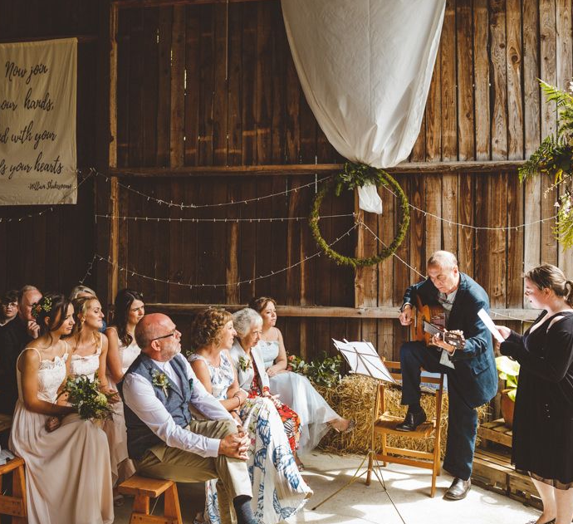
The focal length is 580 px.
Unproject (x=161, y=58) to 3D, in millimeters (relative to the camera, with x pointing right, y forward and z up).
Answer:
(-1409, 6480, 2293)

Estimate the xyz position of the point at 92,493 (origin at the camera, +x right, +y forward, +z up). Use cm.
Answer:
(-114, 339, -136)

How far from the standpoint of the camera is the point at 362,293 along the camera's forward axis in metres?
6.06

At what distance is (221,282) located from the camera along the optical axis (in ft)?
21.0

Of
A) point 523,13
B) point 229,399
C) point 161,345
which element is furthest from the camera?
point 523,13

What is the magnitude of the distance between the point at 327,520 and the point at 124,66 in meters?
5.24

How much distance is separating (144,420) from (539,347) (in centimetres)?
233

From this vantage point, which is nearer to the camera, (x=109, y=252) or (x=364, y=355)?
(x=364, y=355)

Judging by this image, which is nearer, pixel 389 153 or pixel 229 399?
pixel 229 399

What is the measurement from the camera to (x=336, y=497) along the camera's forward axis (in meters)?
4.28

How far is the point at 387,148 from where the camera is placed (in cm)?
590

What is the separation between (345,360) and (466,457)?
189cm

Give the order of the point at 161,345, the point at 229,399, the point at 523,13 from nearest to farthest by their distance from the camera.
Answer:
the point at 161,345, the point at 229,399, the point at 523,13

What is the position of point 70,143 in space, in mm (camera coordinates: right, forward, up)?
(-2512, 6666, 1379)

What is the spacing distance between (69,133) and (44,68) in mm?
828

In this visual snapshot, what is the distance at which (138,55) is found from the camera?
6540 millimetres

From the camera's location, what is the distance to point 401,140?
19.3 ft

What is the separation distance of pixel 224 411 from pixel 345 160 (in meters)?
3.44

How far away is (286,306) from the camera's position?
6278 mm

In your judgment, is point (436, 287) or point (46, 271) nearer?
point (436, 287)

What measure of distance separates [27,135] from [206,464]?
517 cm

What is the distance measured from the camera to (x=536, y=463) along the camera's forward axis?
344cm

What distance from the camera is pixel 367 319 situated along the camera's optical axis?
612cm
